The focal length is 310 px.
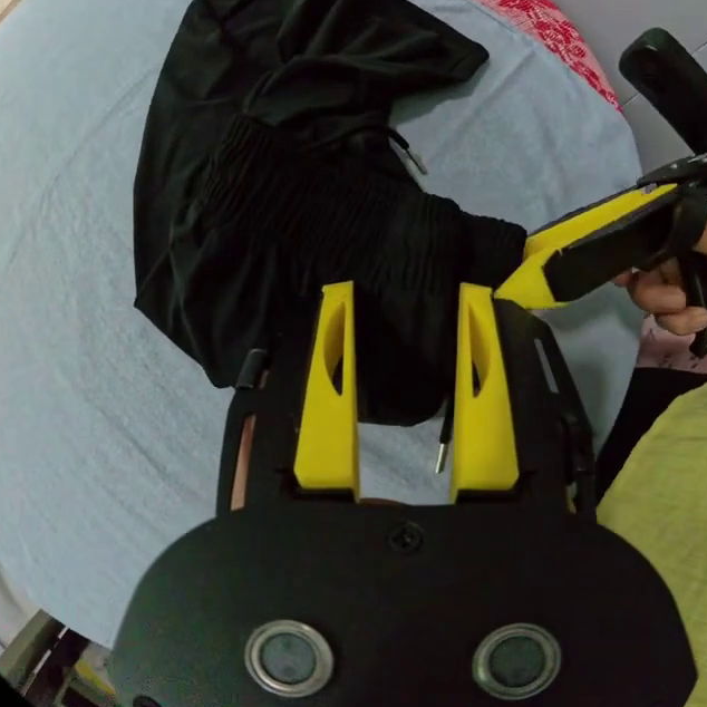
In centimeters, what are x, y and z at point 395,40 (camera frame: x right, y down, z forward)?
(2.7, -29.6, 20.3)

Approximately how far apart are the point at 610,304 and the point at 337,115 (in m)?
0.308

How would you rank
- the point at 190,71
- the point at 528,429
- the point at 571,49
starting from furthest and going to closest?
1. the point at 571,49
2. the point at 190,71
3. the point at 528,429

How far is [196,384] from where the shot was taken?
0.669ft

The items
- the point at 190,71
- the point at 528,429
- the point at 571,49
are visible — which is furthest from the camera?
the point at 571,49

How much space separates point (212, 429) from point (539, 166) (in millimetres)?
363

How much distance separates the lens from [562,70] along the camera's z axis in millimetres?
235

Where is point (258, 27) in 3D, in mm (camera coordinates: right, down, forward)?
(-103, -279, 178)

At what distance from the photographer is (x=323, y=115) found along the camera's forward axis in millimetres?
185

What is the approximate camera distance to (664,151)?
39.2 centimetres

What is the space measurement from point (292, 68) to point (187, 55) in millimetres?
111

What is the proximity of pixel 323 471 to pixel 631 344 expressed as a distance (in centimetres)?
34.9

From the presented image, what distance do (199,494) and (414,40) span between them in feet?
1.388

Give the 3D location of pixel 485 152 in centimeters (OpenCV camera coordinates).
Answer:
(11.7, -18.1, 23.1)

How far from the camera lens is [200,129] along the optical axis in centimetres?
18.2

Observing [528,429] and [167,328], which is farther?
[167,328]

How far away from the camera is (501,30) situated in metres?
0.225

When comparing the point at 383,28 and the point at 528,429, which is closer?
the point at 528,429

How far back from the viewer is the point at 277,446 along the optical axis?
0.076 m

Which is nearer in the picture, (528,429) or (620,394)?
(528,429)

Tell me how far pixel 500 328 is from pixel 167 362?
205 millimetres

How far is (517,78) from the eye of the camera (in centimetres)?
23.0

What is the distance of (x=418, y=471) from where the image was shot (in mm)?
238
